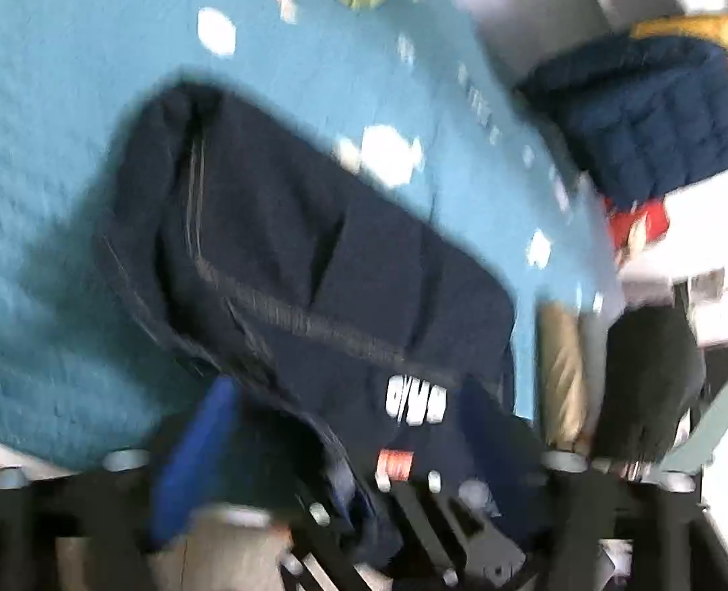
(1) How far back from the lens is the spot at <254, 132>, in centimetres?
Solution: 29 centimeters
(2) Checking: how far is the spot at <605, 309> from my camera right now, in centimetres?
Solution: 114 centimeters
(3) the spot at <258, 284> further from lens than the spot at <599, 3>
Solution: no
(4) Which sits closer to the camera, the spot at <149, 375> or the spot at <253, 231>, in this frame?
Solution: the spot at <149, 375>
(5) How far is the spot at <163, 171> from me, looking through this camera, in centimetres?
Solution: 23 centimeters
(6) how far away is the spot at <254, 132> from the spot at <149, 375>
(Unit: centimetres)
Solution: 19 centimeters
